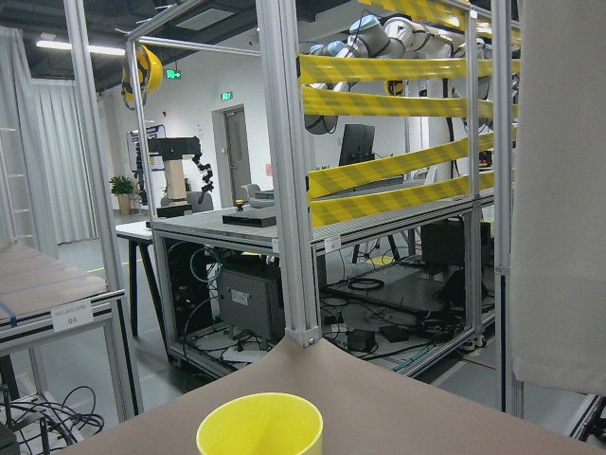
Q: Check which of point (366,323) and point (347,419) is farther from the camera.
A: point (366,323)
Q: From where this photo was taken, how far away is point (281,186)?
A: about 20.8 in
Q: If I'm looking through this camera, how far away is point (519,278)?
A: about 36.1 in
Q: What's the spatial distance between point (519,278) and point (347,419)?
A: about 25.5 in
Q: How far back from the lens is point (566,83)?
A: about 32.8 in
Q: Checking: how far is point (504,258) from my camera right now?
A: about 38.1 in
Q: How far away does point (22,284) sit from the point where this was shot?
A: about 44.8 in
